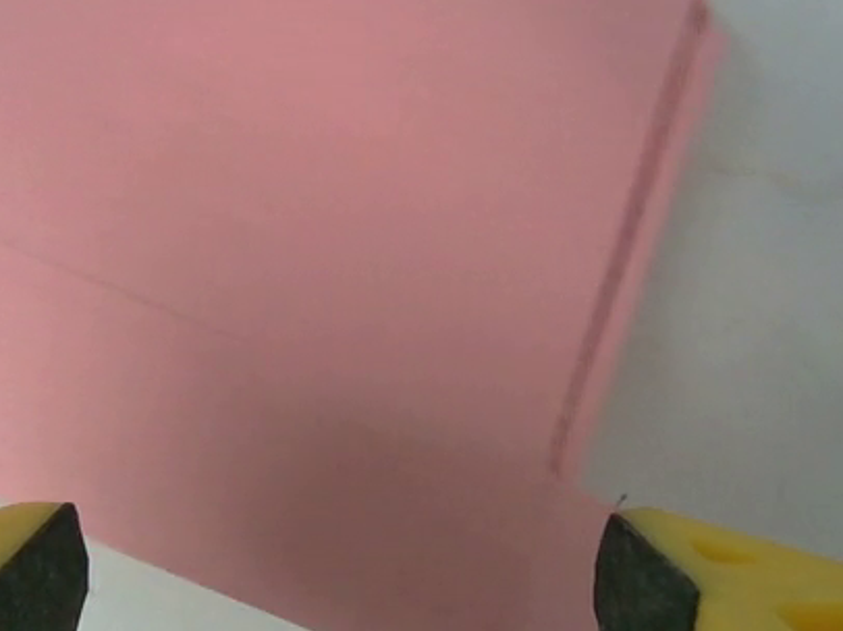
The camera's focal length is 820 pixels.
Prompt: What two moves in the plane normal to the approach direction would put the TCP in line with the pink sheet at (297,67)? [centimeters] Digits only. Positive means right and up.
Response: [-0.8, 3.3]

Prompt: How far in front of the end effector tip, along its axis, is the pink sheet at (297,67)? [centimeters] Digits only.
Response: 8.9

